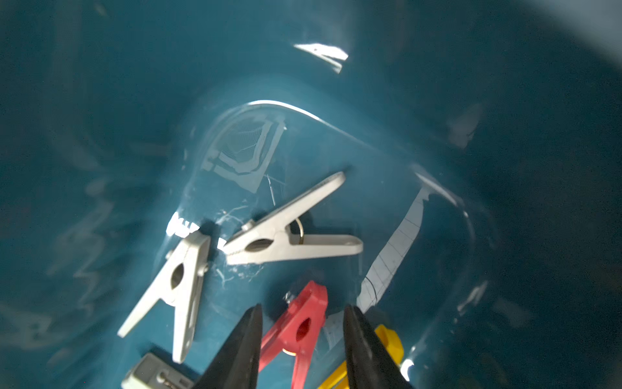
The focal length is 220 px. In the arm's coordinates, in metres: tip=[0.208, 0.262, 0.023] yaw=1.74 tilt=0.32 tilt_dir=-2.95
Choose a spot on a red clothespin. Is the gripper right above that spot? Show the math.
Red clothespin: at (292, 335)
Where the gripper would land: (305, 318)
Error right in the picture ≈ -0.006 m
Error up in the picture ≈ -0.006 m
Picture right, in the arm's axes = (cos(yaw), sin(yaw)) = (cos(1.74), sin(1.74)) = (-0.168, 0.986)
Picture up, in the arm's axes = (-sin(yaw), cos(yaw)) = (-0.986, -0.168)
Move = error right × picture right + error up × picture up = -0.006 × (-0.168, 0.986) + (-0.006) × (-0.986, -0.168) = (0.007, -0.005) m
Target = tip + move = (0.208, 0.262) + (0.007, -0.005) = (0.215, 0.257) m
Distance to move = √(0.007² + (-0.005)²) = 0.009 m
Lined up (within 0.02 m)? 0.009 < 0.02, so yes
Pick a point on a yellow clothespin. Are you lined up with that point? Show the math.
Yellow clothespin: at (387, 335)
Where the gripper would land: (305, 318)
Error right in the picture ≈ 0.037 m
Error up in the picture ≈ -0.009 m
Picture right, in the arm's axes = (cos(yaw), sin(yaw)) = (cos(1.74), sin(1.74)) = (-0.168, 0.986)
Picture up, in the arm's axes = (-sin(yaw), cos(yaw)) = (-0.986, -0.168)
Move = error right × picture right + error up × picture up = 0.037 × (-0.168, 0.986) + (-0.009) × (-0.986, -0.168) = (0.003, 0.038) m
Target = tip + move = (0.208, 0.262) + (0.003, 0.038) = (0.211, 0.300) m
Distance to move = √(0.003² + 0.038²) = 0.038 m
Lined up (within 0.02 m)? 0.038 ≥ 0.02, so no
